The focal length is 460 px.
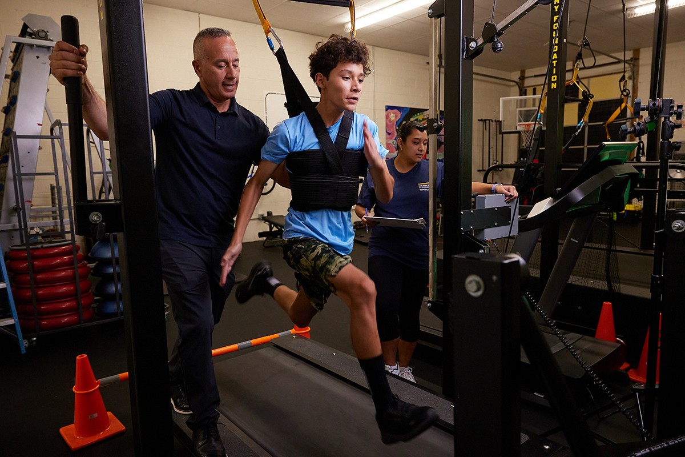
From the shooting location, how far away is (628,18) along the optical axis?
800 centimetres

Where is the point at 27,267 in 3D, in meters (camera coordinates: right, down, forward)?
(-2.54, 0.31, 3.72)

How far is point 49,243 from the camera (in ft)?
12.8

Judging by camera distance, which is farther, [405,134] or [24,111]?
[24,111]

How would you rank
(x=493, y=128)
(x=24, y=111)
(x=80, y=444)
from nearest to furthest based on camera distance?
(x=80, y=444) → (x=24, y=111) → (x=493, y=128)

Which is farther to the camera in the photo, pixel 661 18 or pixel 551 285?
pixel 551 285

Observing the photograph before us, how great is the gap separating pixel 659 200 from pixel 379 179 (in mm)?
1181

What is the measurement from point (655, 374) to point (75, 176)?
2.30m

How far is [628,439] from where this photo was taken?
7.57 ft

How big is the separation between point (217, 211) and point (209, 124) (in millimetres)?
399

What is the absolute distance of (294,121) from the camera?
2.01 meters

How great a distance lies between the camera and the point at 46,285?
379 cm

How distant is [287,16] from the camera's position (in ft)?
24.1

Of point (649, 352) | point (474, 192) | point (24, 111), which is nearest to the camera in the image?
point (649, 352)

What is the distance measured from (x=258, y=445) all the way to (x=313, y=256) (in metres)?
0.88

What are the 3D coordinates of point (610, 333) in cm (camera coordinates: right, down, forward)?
(181, 71, 312)

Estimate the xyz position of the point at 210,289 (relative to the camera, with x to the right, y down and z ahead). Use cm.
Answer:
(-64, 30, 224)

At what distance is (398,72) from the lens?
968cm

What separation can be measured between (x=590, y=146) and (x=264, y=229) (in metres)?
6.51

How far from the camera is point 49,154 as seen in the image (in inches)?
243

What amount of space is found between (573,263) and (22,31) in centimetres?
506

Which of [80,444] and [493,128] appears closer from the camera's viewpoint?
[80,444]

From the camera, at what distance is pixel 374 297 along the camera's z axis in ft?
5.76
